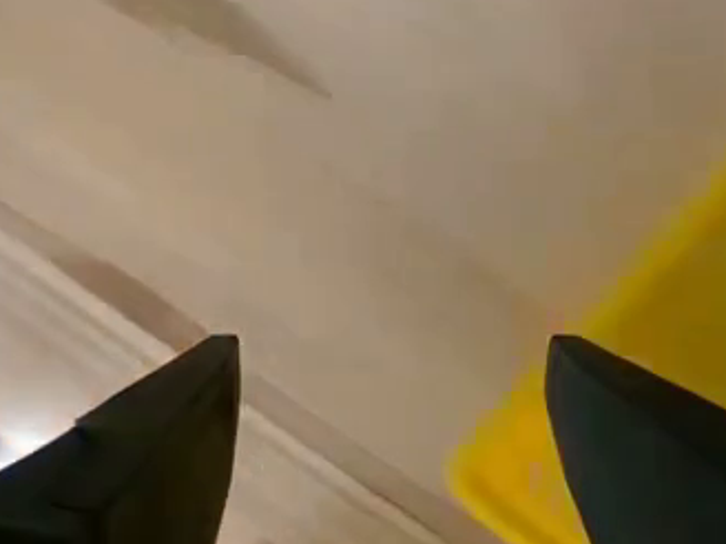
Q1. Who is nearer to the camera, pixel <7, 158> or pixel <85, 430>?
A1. pixel <85, 430>

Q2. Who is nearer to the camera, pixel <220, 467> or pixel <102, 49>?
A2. pixel <220, 467>

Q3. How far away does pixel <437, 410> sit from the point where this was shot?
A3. 20.6 cm

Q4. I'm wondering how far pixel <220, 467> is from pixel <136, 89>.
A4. 15.1 cm

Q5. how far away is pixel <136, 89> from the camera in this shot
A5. 21.0 cm

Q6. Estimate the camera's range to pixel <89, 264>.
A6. 23.4 cm

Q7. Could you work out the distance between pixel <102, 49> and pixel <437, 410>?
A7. 14.5 cm

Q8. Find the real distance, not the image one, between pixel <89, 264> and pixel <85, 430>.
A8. 17.4 cm

